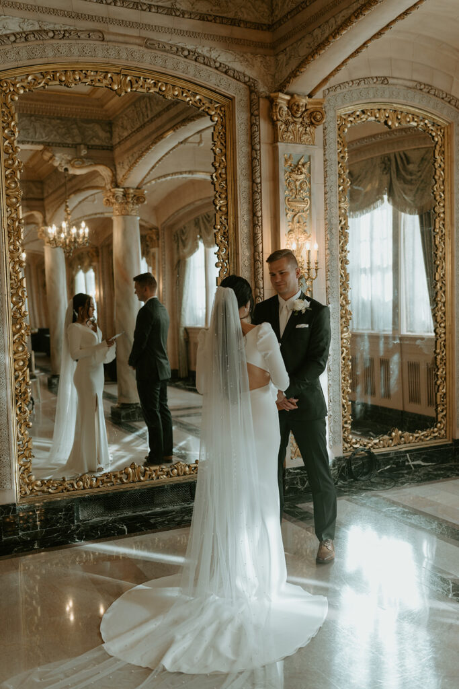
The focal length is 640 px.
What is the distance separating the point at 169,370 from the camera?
4.60m

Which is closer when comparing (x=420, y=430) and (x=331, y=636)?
(x=331, y=636)

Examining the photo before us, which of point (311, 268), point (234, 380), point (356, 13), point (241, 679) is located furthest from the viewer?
point (311, 268)

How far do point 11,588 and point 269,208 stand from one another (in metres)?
3.13

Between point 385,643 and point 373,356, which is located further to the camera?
point 373,356

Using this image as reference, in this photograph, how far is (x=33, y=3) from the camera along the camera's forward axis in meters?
4.08

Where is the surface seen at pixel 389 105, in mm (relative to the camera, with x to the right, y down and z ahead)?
(1341, -2004, 5363)

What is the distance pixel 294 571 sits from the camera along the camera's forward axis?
3582 millimetres

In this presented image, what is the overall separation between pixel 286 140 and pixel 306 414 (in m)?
2.26

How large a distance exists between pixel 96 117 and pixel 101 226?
74cm

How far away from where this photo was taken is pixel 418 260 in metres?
5.63

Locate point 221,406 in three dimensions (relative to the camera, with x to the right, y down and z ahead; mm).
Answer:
(-38, 290, 3016)

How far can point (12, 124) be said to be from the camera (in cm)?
412

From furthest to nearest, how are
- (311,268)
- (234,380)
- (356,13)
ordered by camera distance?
(311,268)
(356,13)
(234,380)

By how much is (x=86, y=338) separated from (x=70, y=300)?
28cm

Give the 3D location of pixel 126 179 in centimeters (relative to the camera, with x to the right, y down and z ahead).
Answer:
(-74, -118, 459)

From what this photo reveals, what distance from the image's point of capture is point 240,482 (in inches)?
119

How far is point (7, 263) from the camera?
4.11m

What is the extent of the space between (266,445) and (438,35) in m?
3.93

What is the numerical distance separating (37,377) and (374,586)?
247 cm

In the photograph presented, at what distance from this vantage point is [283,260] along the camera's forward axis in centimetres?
366

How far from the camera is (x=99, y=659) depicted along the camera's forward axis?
8.77 ft

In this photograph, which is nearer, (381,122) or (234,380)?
(234,380)
